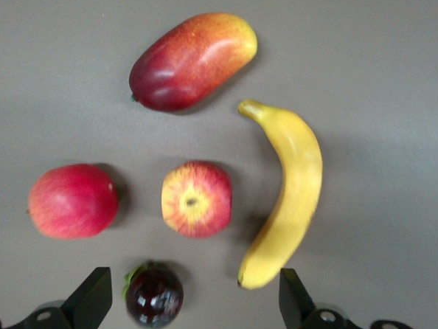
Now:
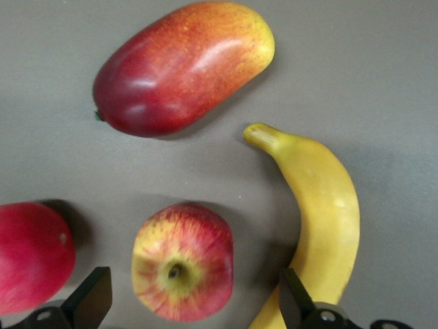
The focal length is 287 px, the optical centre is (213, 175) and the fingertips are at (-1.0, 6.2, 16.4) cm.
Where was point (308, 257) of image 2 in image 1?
[285, 195]
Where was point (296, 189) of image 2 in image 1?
[277, 146]
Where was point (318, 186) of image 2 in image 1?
[292, 144]
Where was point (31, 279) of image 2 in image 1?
[93, 212]
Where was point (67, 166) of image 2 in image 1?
[108, 137]
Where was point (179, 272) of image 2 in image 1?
[194, 201]
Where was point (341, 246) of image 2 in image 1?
[308, 186]
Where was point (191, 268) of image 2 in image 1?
[202, 198]
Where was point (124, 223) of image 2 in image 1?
[152, 178]
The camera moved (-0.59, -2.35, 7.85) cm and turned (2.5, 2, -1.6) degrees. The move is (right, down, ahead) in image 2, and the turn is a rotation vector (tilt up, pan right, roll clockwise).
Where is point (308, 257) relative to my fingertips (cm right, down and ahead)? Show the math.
Match in image 1: (285, 195)
Lens distortion: small
With the camera's turn undone = (285, 195) rotated by (-2.5, -2, 1.6) degrees = (274, 209)
Disparity in y = 209 - 257 = -48 px
Pixels from centre = 209 - 175 = 34 px
Depth = (focal length * move down - pixels from centre * move ahead) / disparity = (287 * (-2.35) - 34 * 7.85) / (-48) = (-674.45 - 266.9) / (-48) = -941.35 / (-48) = 19.6 cm
Right of the camera = (x - centre x) * depth / focal length = (308 - 213) * 19.6 / 287 = 6.5 cm
Down from the camera = (y - centre y) * depth / focal length = (257 - 175) * 19.6 / 287 = 5.6 cm
From the fingertips = (right, down, depth) - fingertips = (6.5, 5.6, 19.6) - (-1.0, 6.2, 16.4) = (7.5, -0.6, 3.2) cm
Between the fingers? no
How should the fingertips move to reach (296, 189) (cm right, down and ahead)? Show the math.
Match in image 1: (277, 146)
Lens distortion: small
With the camera's turn undone = (277, 146) rotated by (-2.5, -2, 1.6) degrees = (267, 160)
Disparity in x = 267 - 296 = -29 px
Pixels from centre = 267 - 213 = 54 px
Depth = (focal length * move right - pixels from centre * move ahead) / disparity = (287 * (-0.59) - 54 * 7.85) / (-29) = (-169.33 - 423.9) / (-29) = -593.23 / (-29) = 20.5 cm
Right of the camera = (x - centre x) * depth / focal length = (296 - 213) * 20.5 / 287 = 5.9 cm
Down from the camera = (y - centre y) * depth / focal length = (189 - 175) * 20.5 / 287 = 1.0 cm
From the fingertips = (right, down, depth) - fingertips = (5.9, 1.0, 20.5) - (-1.0, 6.2, 16.4) = (6.9, -5.2, 4.1) cm
Between the fingers? no
